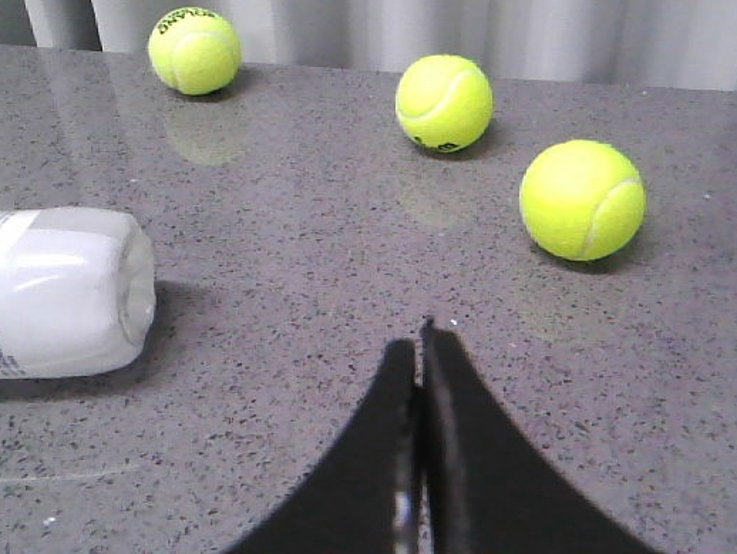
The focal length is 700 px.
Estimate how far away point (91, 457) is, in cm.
28.5
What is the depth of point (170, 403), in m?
0.308
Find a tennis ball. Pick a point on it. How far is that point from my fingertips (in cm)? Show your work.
Where the fingertips would meet: at (428, 388), depth ~ 11.7 cm
Tennis ball: at (581, 190), depth ~ 36.1 cm
Forward = object depth - fingertip depth = 36.1 - 11.7 = 24.4 cm
Right of the fingertips ~ 8.5 cm
Down from the fingertips ~ -3.5 cm
Straight-line distance = sqrt(forward**2 + right**2 + down**2) = sqrt(24.4**2 + 8.5**2 + (-3.5)**2) = 26.1 cm
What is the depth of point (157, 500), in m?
0.270
